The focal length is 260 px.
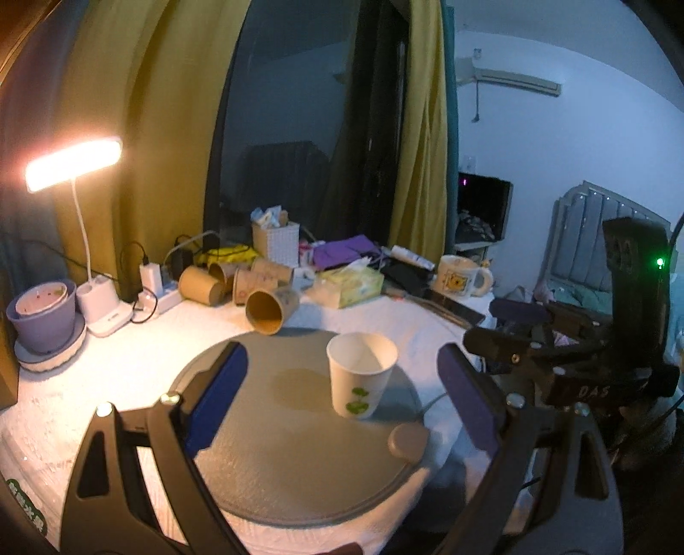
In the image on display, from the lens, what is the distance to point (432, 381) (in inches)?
13.08

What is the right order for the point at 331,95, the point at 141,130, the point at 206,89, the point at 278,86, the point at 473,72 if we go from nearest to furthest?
the point at 141,130 < the point at 206,89 < the point at 278,86 < the point at 331,95 < the point at 473,72

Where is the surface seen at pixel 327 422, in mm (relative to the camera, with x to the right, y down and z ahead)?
(-15, 162, 256)

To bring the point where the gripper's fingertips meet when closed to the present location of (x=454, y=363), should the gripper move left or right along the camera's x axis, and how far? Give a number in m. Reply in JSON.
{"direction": "right", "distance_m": 0.046}

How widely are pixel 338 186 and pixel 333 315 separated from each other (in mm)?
937

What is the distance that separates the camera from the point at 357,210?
4.101 feet

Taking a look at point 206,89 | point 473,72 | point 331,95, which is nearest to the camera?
point 206,89

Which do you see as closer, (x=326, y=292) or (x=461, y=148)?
(x=326, y=292)

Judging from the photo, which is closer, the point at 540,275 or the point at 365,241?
the point at 365,241

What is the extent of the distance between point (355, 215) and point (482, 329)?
116.4 cm

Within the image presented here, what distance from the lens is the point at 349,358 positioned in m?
0.284

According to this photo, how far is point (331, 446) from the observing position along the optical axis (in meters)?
0.227

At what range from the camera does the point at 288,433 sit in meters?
0.237

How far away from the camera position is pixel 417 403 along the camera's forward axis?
0.952 ft

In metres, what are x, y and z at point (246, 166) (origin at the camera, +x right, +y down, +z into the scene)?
(-0.271, -0.317, 0.672)

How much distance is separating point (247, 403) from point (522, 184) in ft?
7.490

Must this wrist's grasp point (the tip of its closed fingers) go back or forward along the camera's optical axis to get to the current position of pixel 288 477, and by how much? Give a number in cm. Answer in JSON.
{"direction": "forward", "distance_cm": 5.5}

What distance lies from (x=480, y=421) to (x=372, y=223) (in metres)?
1.239

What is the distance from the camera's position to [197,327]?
397mm

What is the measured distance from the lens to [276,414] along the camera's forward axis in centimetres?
26.0

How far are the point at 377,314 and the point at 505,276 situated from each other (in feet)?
6.257

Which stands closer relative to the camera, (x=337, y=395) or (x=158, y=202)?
(x=337, y=395)

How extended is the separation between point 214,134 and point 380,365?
24.74 inches

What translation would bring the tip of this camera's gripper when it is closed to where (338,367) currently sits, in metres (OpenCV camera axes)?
(-0.002, 0.049, 0.101)

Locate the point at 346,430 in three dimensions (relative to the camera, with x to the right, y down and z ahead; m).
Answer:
(0.006, 0.167, 0.248)

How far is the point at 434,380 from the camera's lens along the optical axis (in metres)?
0.334

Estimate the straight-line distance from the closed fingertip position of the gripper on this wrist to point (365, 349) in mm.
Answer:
169
